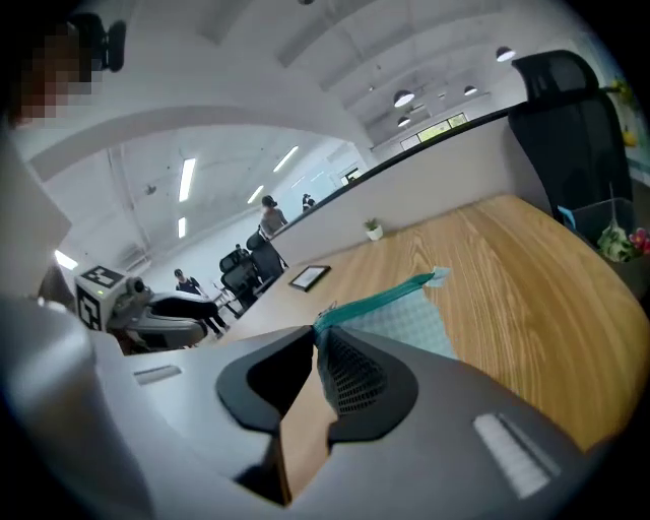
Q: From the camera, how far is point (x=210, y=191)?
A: I'd say 4070 mm.
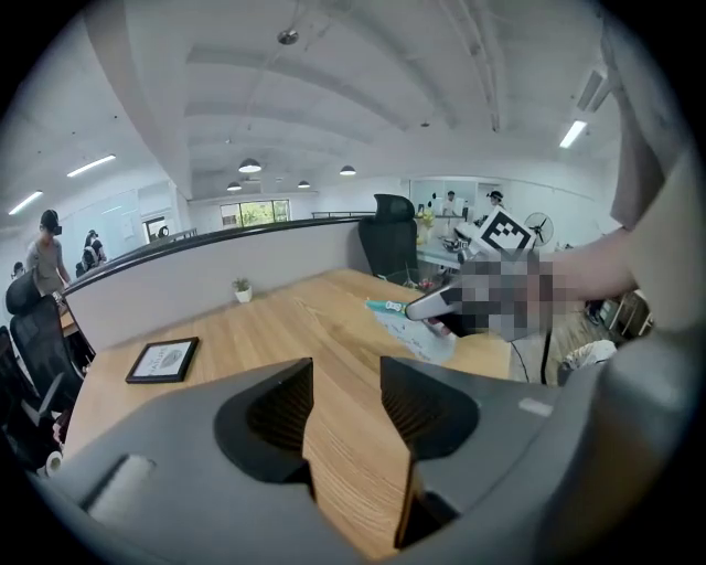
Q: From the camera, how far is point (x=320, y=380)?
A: I'd say 302 mm.
